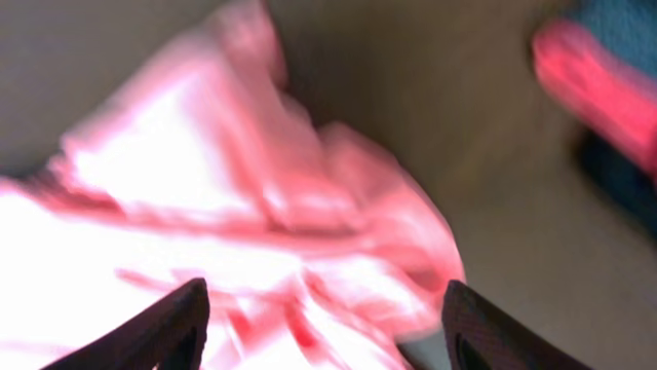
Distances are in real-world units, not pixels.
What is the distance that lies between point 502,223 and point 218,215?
14.9 centimetres

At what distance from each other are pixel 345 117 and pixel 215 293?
116 mm

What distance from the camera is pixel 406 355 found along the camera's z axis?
176mm

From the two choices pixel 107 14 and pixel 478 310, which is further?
pixel 107 14

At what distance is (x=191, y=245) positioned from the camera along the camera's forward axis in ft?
0.557

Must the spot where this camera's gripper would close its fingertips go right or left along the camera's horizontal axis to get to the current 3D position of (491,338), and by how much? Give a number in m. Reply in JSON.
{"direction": "right", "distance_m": 0.035}

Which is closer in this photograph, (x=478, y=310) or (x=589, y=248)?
(x=478, y=310)

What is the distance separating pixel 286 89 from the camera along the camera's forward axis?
18.8 centimetres

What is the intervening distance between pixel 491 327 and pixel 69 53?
255 millimetres

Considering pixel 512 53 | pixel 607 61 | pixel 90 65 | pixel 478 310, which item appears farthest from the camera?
pixel 90 65

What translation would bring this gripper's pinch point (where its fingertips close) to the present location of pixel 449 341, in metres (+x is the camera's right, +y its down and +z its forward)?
(0.034, 0.009, -0.004)

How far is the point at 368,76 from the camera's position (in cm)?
18.4

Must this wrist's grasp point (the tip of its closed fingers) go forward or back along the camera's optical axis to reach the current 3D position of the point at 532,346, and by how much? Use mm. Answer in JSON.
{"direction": "back", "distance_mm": 35}

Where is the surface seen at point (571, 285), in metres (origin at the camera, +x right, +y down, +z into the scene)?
(0.127, 0.053, 0.171)

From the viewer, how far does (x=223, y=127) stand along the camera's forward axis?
16.6 centimetres

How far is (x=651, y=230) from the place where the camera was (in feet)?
0.537

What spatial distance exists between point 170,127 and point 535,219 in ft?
0.637

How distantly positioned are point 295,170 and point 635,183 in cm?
16.4

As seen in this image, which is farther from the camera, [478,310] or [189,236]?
[189,236]

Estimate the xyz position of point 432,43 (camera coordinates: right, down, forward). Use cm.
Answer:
(5.9, -7.7, 18.2)

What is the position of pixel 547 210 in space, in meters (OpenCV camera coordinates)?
(0.117, 0.014, 0.173)

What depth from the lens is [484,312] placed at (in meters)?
0.073

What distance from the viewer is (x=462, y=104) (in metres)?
0.180

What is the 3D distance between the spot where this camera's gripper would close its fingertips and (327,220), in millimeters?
77

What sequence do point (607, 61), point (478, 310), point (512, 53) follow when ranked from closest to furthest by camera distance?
point (478, 310)
point (607, 61)
point (512, 53)

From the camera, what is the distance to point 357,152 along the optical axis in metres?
0.175

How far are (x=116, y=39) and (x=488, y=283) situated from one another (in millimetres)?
254
